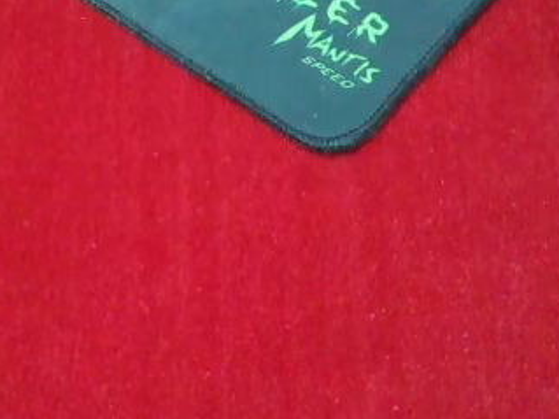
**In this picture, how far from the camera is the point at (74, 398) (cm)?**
35.0

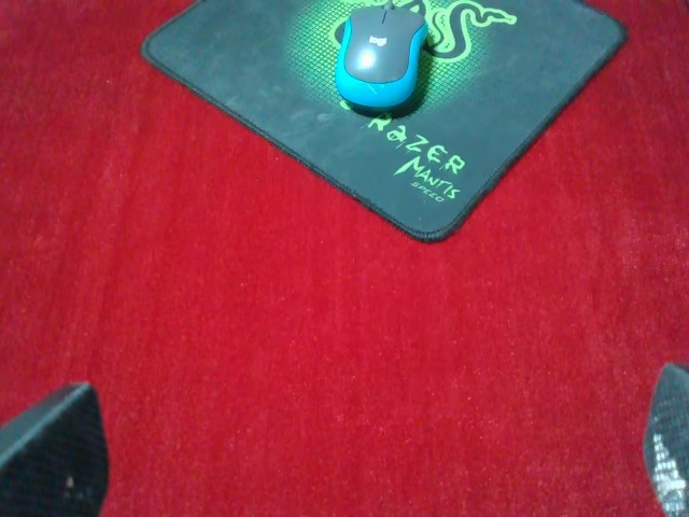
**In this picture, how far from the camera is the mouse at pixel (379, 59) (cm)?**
42.5

